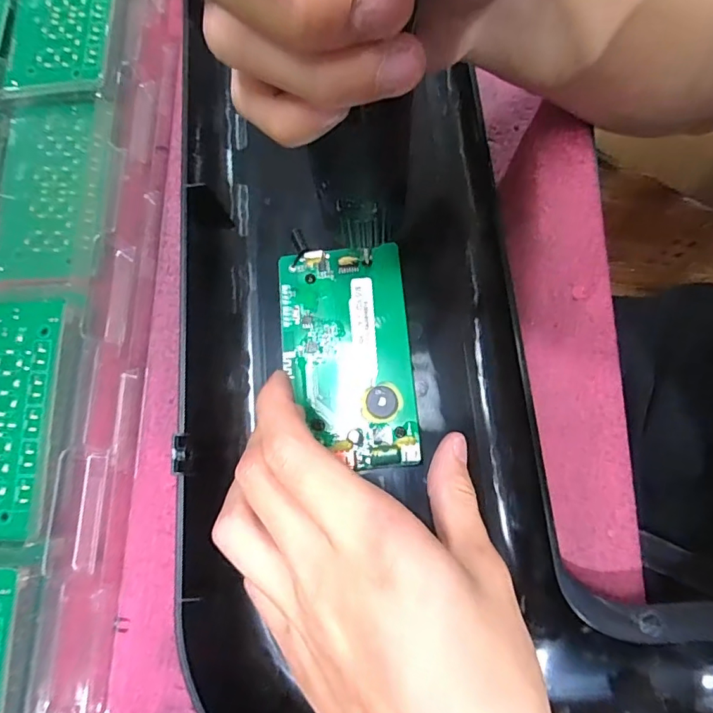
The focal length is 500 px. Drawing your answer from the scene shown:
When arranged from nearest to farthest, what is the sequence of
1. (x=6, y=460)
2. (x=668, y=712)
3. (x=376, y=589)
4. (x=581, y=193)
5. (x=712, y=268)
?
(x=376, y=589) < (x=668, y=712) < (x=6, y=460) < (x=581, y=193) < (x=712, y=268)

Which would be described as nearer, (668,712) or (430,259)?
(668,712)

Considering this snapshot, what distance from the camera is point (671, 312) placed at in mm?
393

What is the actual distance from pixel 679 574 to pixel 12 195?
48.2cm

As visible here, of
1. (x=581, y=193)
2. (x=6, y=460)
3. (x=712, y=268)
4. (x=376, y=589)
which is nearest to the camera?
(x=376, y=589)

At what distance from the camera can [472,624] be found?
14.3 centimetres

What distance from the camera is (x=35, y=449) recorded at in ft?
0.722

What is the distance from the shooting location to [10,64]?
278 millimetres

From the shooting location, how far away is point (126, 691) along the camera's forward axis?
212mm

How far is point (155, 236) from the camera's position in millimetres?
270

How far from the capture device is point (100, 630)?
21.7 centimetres

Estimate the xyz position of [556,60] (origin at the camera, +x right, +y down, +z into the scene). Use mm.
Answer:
(79, -116, 195)

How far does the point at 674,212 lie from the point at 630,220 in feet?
0.156

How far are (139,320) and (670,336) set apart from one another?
379mm

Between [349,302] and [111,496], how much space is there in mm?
144

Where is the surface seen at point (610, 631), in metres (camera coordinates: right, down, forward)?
(0.094, 0.102, 0.184)

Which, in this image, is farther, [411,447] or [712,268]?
[712,268]

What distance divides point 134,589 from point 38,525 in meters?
0.050

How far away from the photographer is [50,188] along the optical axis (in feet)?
0.883

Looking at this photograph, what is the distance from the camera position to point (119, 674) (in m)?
0.215

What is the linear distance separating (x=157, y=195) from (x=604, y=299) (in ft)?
0.789

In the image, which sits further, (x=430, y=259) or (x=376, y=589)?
(x=430, y=259)

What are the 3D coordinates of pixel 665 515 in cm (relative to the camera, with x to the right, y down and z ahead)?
(21.9, 11.3, 35.2)
